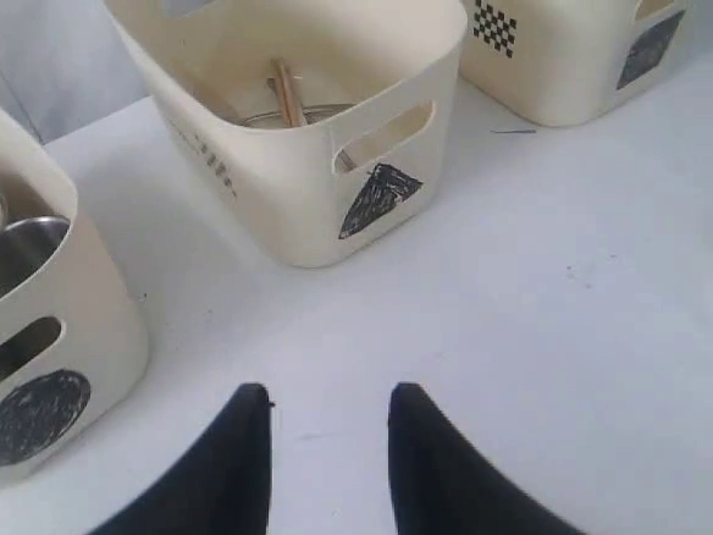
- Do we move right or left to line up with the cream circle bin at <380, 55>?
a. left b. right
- b. right
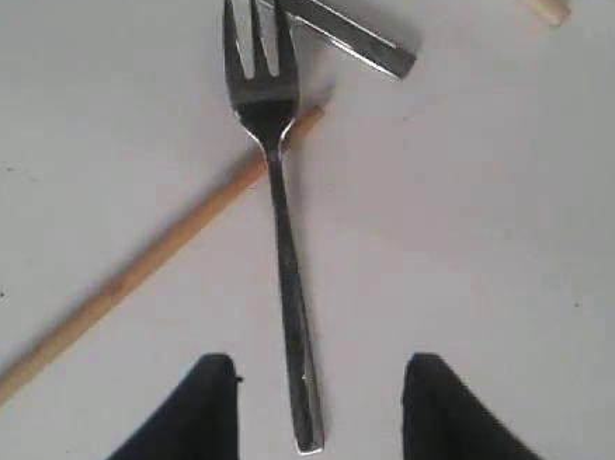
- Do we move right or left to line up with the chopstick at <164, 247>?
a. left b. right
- a. left
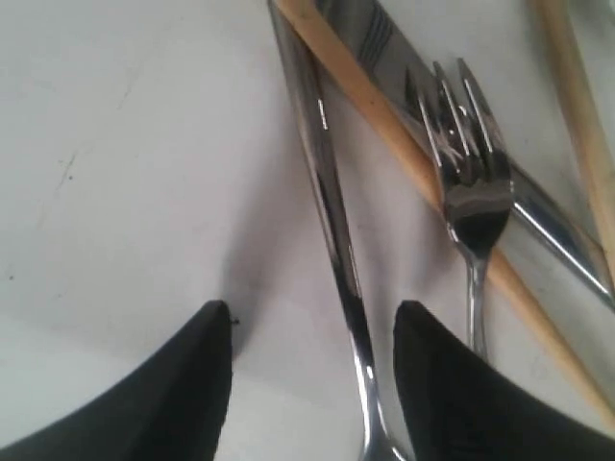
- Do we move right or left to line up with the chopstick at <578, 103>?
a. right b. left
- a. right
